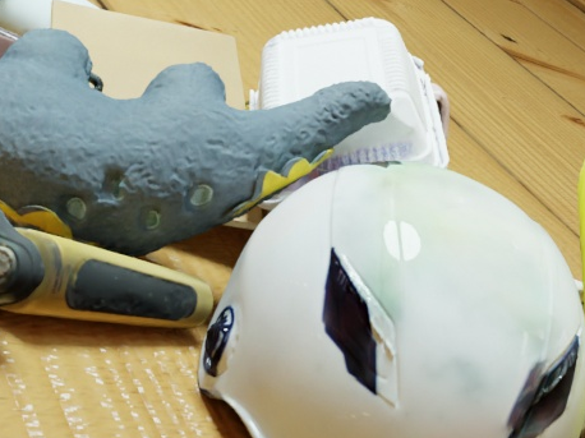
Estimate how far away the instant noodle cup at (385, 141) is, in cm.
83.2
